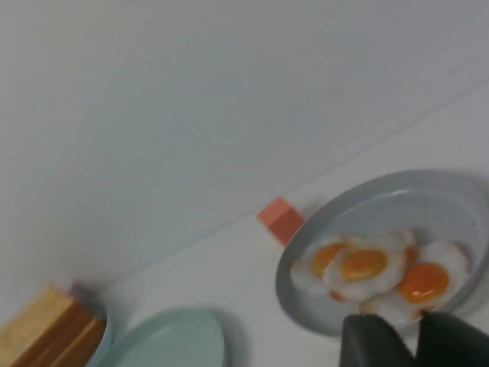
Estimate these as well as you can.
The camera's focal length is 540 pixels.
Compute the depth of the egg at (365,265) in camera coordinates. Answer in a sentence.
The camera sees the egg at (365,265) at a depth of 447 mm.
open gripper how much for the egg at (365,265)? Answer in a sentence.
The breadth of the egg at (365,265) is about 79 mm.
